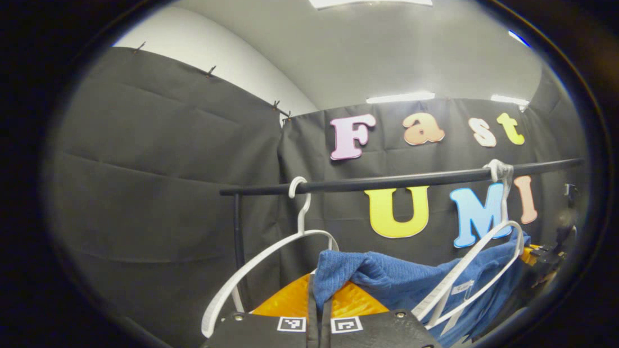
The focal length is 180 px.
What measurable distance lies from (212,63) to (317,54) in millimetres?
1208

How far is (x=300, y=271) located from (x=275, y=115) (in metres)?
1.136

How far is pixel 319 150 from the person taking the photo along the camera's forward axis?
1038mm

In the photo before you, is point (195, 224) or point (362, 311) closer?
point (362, 311)

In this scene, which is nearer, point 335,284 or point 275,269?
point 335,284

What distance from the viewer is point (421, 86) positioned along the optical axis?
1.910 m

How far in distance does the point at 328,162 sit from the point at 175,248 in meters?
0.889

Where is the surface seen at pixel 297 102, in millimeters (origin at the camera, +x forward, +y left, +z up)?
(2117, 155, 1030)

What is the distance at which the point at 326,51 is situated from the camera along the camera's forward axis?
1.550 m

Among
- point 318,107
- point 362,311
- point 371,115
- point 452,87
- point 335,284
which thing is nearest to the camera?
point 362,311

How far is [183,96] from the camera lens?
63.1cm

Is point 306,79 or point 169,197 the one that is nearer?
point 169,197

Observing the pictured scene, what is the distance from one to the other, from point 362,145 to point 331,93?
1.859m

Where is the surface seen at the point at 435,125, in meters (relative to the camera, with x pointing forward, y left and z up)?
(0.800, -0.711, 0.324)

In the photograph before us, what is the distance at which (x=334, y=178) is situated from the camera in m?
0.934

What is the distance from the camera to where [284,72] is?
193.2cm

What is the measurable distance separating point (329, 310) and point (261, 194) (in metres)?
0.248

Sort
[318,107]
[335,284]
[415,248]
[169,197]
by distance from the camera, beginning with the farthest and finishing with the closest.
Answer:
[318,107]
[415,248]
[169,197]
[335,284]

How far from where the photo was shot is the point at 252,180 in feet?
2.986

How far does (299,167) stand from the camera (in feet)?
3.341

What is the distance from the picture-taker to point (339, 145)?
0.993 metres

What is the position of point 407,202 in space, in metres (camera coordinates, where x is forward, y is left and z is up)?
(0.735, -0.456, -0.148)

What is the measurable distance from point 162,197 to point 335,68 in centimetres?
223.8
